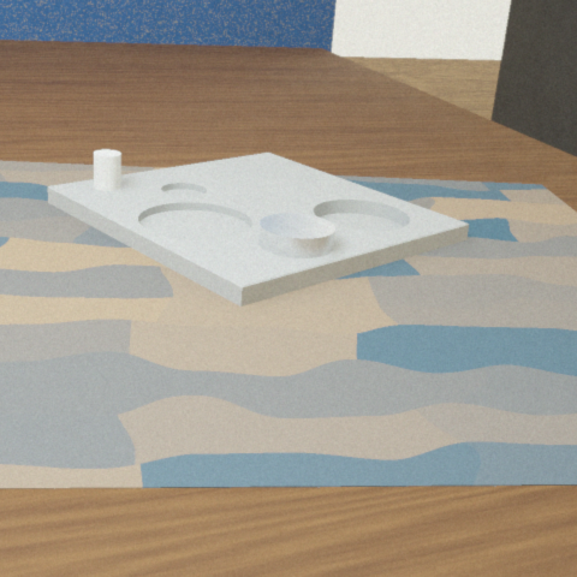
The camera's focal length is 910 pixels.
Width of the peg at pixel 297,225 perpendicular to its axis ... 3.2 centimetres
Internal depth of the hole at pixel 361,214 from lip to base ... 0.7 centimetres
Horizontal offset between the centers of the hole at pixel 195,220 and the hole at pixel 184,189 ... 4.6 centimetres
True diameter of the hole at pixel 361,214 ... 4.7 centimetres
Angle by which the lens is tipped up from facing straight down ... 67°
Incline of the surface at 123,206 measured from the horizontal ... 0°
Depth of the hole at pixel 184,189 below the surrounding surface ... 0.3 centimetres
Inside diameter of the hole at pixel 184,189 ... 2.3 centimetres
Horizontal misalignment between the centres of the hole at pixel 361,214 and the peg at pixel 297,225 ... 5.8 centimetres
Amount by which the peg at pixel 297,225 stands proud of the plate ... 0.9 centimetres
